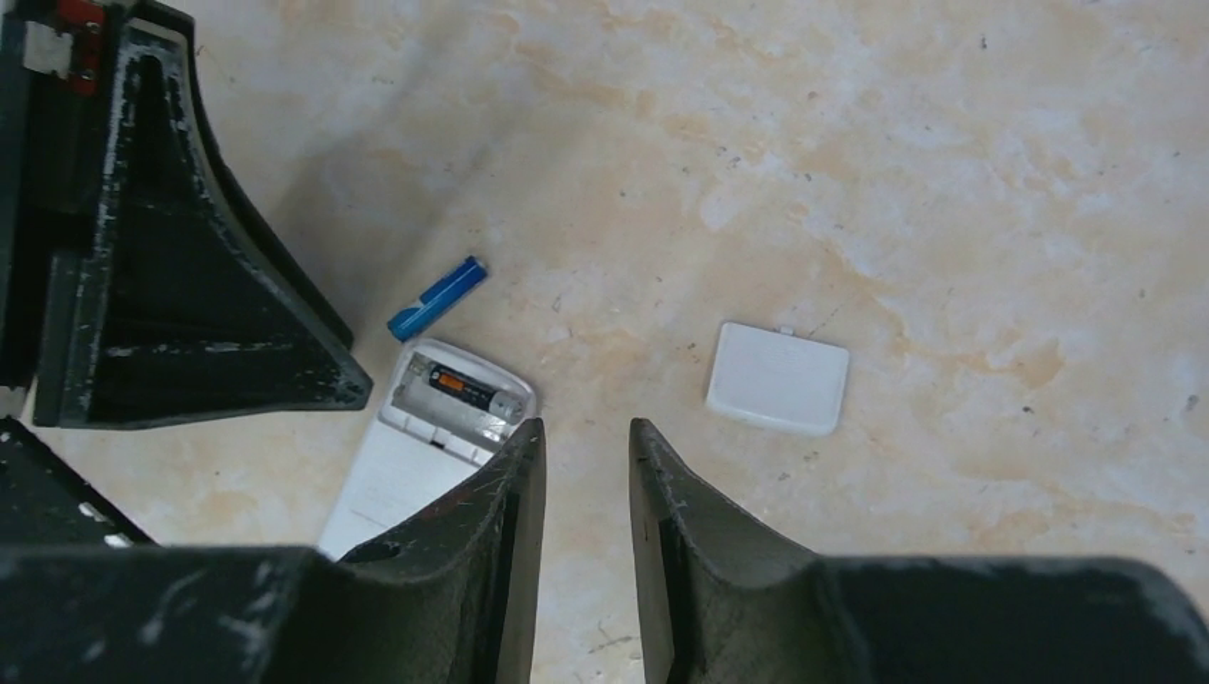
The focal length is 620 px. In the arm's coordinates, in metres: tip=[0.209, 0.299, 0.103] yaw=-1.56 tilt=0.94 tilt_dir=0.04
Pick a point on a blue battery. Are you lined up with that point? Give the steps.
Blue battery: pixel (451, 288)
Spot straight below the gripper: (601, 416)
Offset right in the picture: about -0.056 m
Offset up in the picture: about 0.048 m
Picture right, in the arm's axes = (cos(yaw), sin(yaw)) = (cos(-1.56), sin(-1.56)) = (0.011, -1.000)
Picture up, in the arm's axes = (-sin(yaw), cos(yaw)) = (1.000, 0.011)
Move = offset right * picture right + offset up * picture up = -0.056 * (0.011, -1.000) + 0.048 * (1.000, 0.011) = (0.047, 0.057) m
New position = tip + move = (0.209, 0.299) + (0.047, 0.057) = (0.256, 0.356) m
Length of the move = sqrt(0.047^2 + 0.057^2) = 0.074 m
Lined up (within 0.02 m)? 0.074 >= 0.02, so no
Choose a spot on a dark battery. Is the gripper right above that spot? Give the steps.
Dark battery: pixel (464, 388)
Spot straight below the gripper: (601, 416)
Offset right in the picture: about -0.049 m
Offset up in the picture: about 0.010 m
Picture right, in the arm's axes = (cos(yaw), sin(yaw)) = (cos(-1.56), sin(-1.56)) = (0.011, -1.000)
Picture up, in the arm's axes = (-sin(yaw), cos(yaw)) = (1.000, 0.011)
Move = offset right * picture right + offset up * picture up = -0.049 * (0.011, -1.000) + 0.010 * (1.000, 0.011) = (0.009, 0.049) m
New position = tip + move = (0.209, 0.299) + (0.009, 0.049) = (0.218, 0.348) m
Length of the move = sqrt(0.009^2 + 0.049^2) = 0.050 m
Lined up (within 0.02 m)? 0.050 >= 0.02, so no
